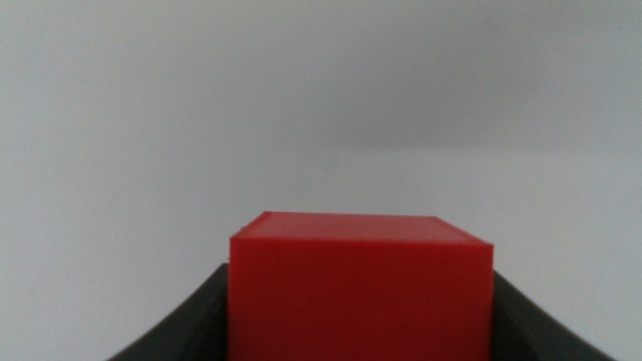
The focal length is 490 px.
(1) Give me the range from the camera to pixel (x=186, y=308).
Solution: 3.7 inches
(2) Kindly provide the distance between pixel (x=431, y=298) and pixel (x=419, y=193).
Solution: 5.3 inches
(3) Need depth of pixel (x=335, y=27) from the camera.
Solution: 8.8 inches
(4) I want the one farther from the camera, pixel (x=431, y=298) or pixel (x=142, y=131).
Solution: pixel (x=142, y=131)
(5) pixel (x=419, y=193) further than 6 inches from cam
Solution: yes
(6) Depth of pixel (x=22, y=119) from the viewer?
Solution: 8.2 inches
